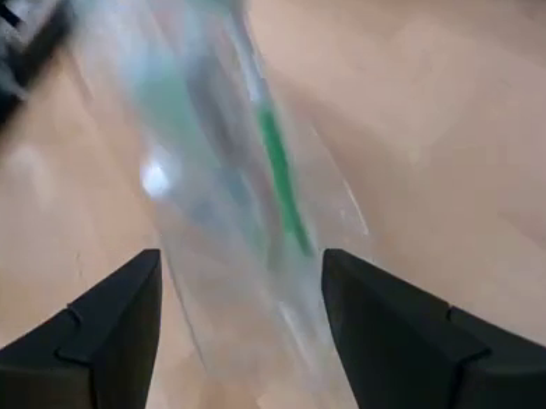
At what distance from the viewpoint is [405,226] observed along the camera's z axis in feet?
0.737

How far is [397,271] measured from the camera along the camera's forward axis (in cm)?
21.8

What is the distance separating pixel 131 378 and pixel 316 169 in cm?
20.2

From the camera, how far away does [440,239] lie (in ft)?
0.703

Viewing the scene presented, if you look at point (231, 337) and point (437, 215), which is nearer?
point (437, 215)

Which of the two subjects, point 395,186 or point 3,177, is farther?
point 3,177

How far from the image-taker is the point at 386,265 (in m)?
0.223

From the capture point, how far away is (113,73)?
451 mm

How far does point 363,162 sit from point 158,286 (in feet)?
0.580

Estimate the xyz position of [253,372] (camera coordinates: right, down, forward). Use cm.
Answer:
(-1.1, 8.6, 23.6)

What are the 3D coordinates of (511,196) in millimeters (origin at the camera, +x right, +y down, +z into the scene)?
(99, -4, 206)

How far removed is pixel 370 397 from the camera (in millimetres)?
88

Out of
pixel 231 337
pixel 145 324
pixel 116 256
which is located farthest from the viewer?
pixel 116 256

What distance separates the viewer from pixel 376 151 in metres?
0.249

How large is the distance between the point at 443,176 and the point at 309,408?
124 mm

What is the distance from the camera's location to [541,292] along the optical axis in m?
0.188

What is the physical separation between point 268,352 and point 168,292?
8.6 centimetres

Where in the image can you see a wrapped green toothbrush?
(243, 154)
